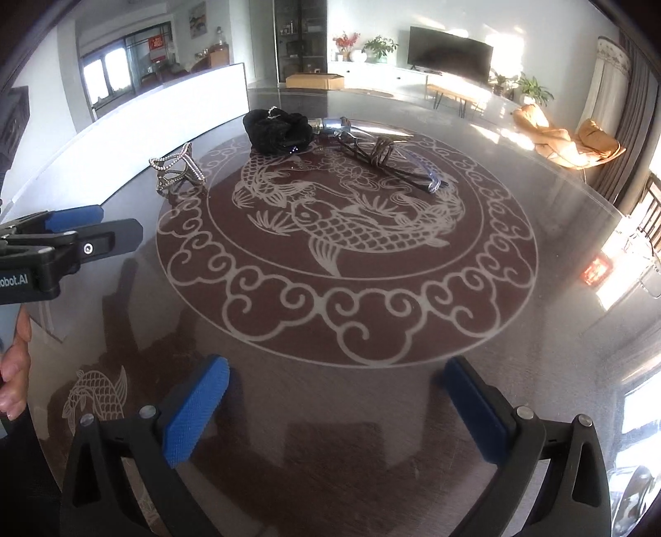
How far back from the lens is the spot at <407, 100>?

Roughly 211.5 centimetres.

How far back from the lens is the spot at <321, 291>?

Roughly 14.0 centimetres.

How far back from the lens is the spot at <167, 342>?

Roughly 12.0 centimetres.

